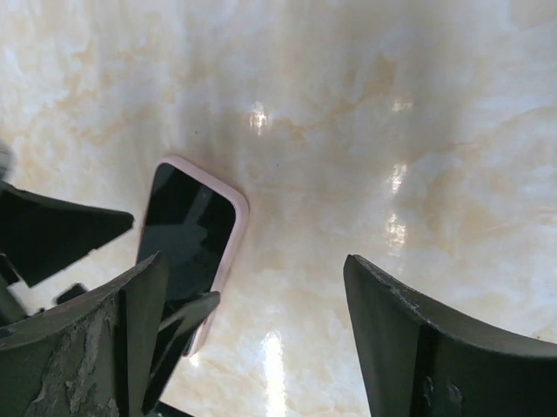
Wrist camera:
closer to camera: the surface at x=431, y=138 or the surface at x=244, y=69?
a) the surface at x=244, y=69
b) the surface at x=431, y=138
b)
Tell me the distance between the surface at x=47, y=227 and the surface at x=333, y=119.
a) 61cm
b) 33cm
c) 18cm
c)
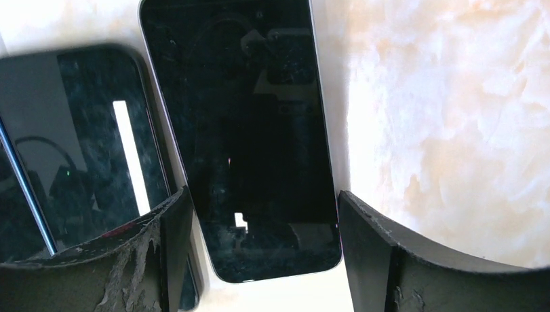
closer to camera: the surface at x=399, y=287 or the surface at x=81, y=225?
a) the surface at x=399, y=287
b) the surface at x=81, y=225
a)
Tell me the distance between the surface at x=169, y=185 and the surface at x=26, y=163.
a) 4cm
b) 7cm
b)
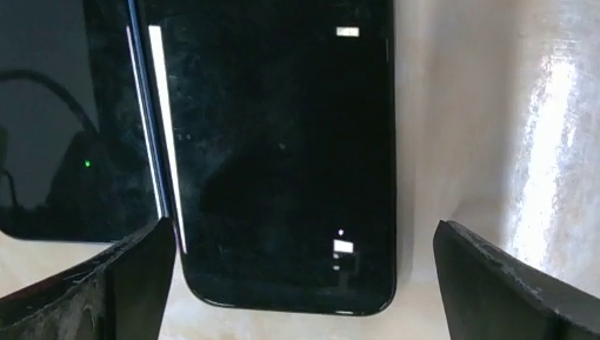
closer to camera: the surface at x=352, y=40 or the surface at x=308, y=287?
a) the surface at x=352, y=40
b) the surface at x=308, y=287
a)
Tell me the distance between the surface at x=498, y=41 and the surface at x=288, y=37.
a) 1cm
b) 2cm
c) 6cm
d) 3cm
c)
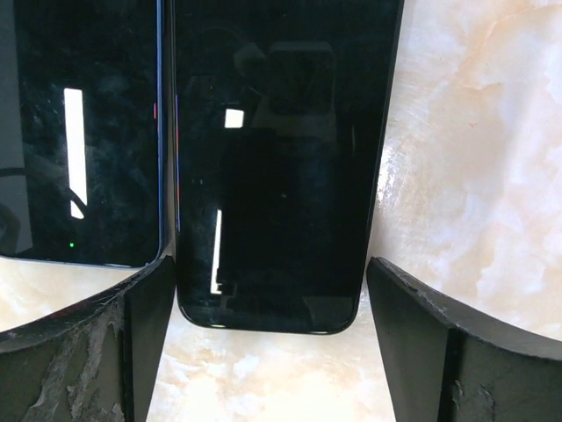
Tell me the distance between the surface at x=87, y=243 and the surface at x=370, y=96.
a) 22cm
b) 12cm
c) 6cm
b)
